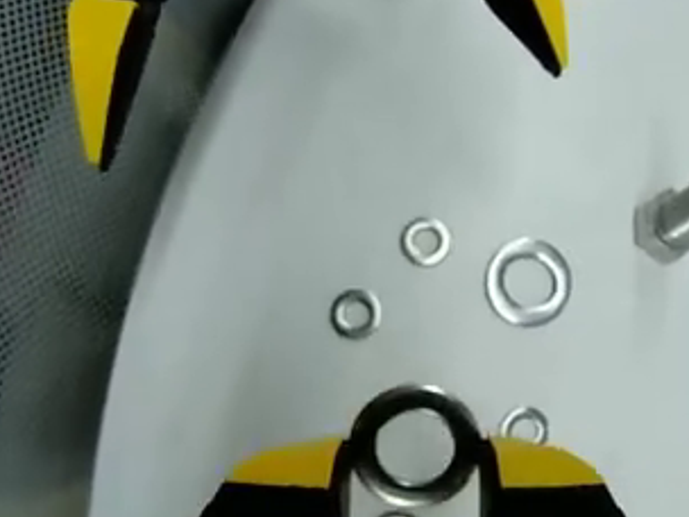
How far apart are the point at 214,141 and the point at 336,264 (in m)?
0.082

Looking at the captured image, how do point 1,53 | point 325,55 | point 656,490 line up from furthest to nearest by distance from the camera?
point 325,55
point 656,490
point 1,53

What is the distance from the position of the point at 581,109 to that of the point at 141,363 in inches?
9.02

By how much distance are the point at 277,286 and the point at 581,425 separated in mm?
135

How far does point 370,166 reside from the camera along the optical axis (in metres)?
0.201

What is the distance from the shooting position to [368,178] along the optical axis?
0.656 feet

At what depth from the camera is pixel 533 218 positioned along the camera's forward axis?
0.189 metres

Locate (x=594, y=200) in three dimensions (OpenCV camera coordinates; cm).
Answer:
(10.9, -2.4, 18.8)

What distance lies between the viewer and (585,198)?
0.620ft

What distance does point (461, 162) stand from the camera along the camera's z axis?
0.198 m

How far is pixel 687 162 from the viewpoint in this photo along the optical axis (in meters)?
0.188

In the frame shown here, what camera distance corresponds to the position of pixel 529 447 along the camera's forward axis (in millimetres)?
98

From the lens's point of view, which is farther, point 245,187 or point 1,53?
point 245,187

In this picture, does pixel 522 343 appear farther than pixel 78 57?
Yes

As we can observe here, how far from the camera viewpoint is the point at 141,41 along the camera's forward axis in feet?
0.395

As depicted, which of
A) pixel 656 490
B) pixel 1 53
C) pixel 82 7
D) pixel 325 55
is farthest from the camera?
pixel 325 55

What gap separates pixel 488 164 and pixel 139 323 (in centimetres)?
16.6

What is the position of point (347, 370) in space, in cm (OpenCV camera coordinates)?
(0.1, 4.3, 18.2)

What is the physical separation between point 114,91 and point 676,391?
0.235m

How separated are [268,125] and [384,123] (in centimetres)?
5.2

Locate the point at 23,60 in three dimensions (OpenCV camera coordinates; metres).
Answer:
(-0.127, -0.073, 0.145)

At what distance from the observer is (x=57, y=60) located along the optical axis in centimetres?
15.9
